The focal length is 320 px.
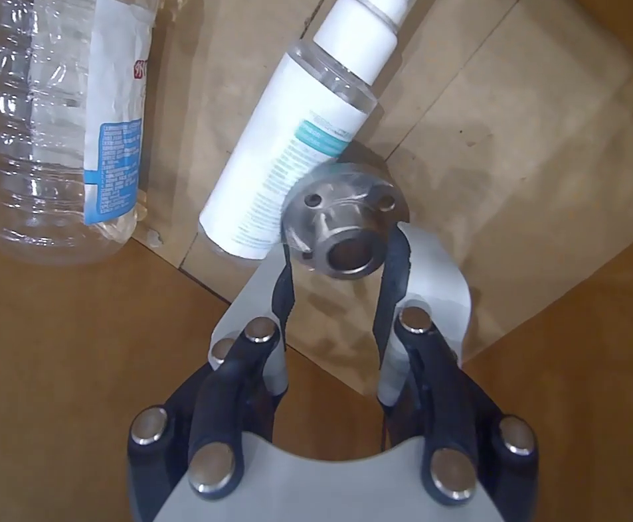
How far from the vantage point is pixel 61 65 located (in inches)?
4.71

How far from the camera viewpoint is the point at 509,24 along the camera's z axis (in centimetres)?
10.5

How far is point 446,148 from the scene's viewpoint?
0.434 ft

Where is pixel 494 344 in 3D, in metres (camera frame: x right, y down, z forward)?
(0.099, 0.048, 0.172)

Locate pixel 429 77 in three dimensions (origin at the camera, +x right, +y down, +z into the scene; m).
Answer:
(0.044, -0.073, 0.121)

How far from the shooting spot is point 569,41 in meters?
0.102

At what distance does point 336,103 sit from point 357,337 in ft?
0.463

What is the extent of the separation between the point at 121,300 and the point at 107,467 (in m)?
0.081

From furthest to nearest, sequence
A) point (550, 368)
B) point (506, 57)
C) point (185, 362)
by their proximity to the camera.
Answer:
point (185, 362) → point (550, 368) → point (506, 57)

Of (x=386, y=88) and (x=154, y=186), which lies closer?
(x=386, y=88)

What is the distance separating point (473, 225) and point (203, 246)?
151mm

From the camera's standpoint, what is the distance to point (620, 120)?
0.109m

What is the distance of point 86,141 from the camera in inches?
5.39

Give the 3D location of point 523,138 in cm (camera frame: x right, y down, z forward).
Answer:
(8.5, -5.1, 12.2)

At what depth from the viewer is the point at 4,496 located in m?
0.105

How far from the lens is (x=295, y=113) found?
0.112 meters

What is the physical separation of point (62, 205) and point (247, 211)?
0.287 ft

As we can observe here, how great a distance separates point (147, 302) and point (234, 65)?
0.131 m

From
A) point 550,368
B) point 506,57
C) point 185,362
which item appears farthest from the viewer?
point 185,362

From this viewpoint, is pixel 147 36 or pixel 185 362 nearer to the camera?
pixel 147 36

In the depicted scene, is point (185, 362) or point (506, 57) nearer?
point (506, 57)

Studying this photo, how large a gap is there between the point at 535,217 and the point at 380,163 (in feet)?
0.247

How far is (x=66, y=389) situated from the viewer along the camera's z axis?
13.7 centimetres
